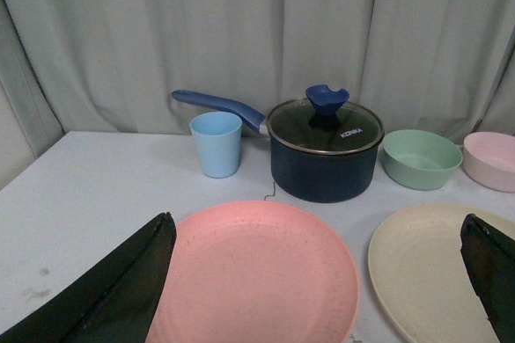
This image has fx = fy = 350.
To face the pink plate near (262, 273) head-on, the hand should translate 3 cm to the left and 26 cm down.
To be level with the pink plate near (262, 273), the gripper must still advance 19 cm.
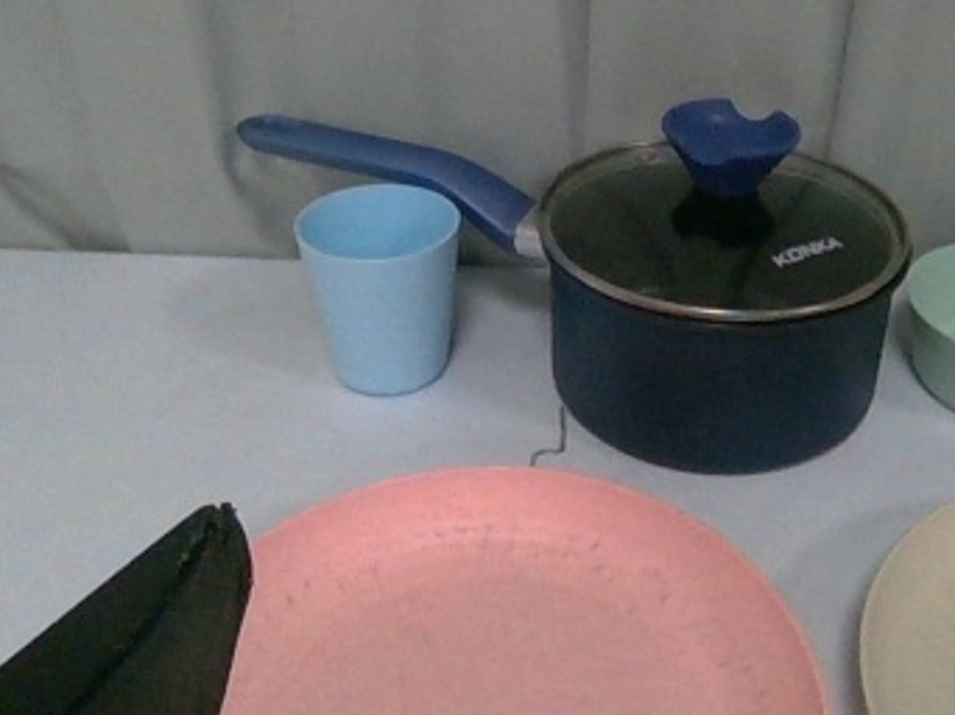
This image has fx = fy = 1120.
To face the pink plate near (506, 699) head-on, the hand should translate 3 cm to the left and 26 cm down.
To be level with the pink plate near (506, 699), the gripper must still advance 19 cm.
